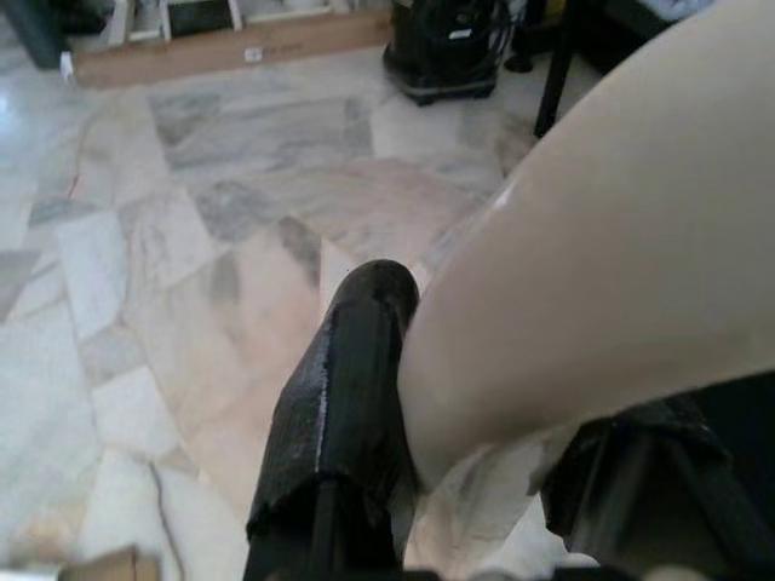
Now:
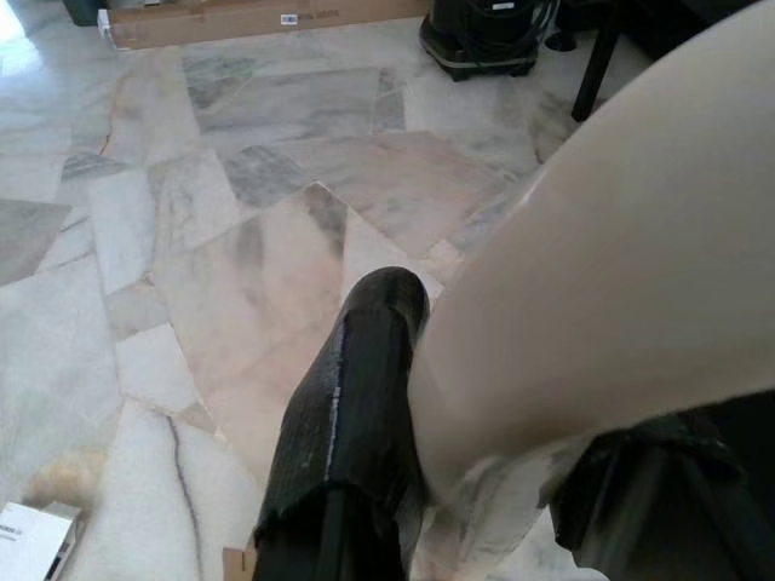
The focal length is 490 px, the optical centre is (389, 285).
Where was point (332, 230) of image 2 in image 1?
[307, 261]
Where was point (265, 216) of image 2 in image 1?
[240, 250]
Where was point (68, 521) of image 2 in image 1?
[49, 578]
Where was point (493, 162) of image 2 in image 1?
[461, 184]
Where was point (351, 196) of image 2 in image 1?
[324, 226]
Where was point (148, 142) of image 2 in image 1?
[117, 183]
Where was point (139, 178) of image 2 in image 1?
[110, 219]
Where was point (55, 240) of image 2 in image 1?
[24, 288]
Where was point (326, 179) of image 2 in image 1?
[298, 210]
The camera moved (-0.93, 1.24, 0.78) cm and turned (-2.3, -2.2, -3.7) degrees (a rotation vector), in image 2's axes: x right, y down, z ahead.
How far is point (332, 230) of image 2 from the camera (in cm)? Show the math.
Same point in image 1: (307, 261)
Lens distortion: small
Without the rotation = (307, 261) rotated by (2.3, 2.2, 3.7) degrees = (328, 237)
Disparity in y = 237 − 230 = 7 px, too small to triangulate
Depth ≈ 100.1 cm
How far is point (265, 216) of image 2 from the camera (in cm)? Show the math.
Same point in image 1: (240, 250)
Lens distortion: small
Without the rotation = (240, 250) rotated by (2.3, 2.2, 3.7) degrees = (263, 222)
Disparity in y = 222 − 216 = 6 px, too small to triangulate
Depth ≈ 102.8 cm
